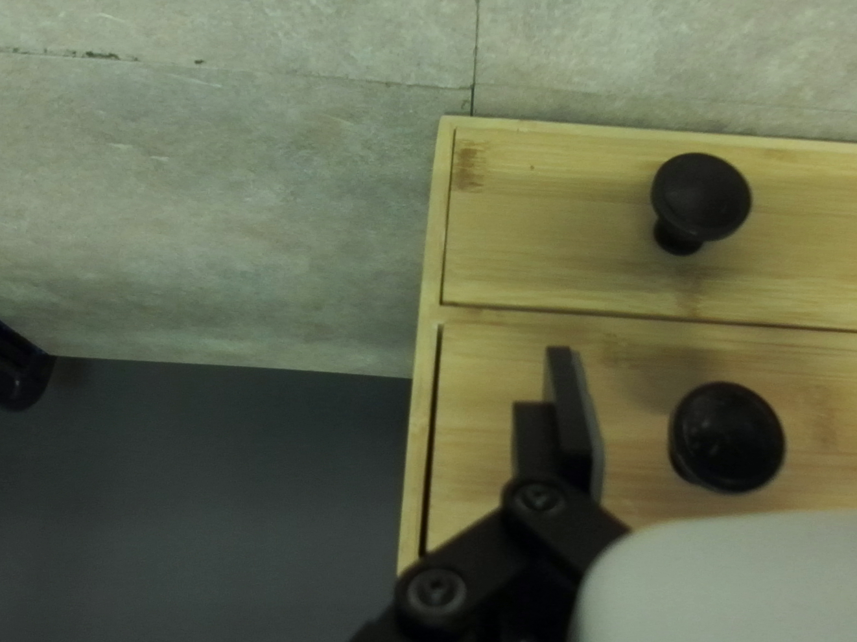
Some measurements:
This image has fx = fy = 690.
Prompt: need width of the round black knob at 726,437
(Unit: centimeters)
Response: The round black knob at 726,437 has a width of 2.9 centimeters.

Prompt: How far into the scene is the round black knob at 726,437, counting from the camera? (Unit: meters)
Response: The round black knob at 726,437 has a depth from the camera of 0.176 meters.

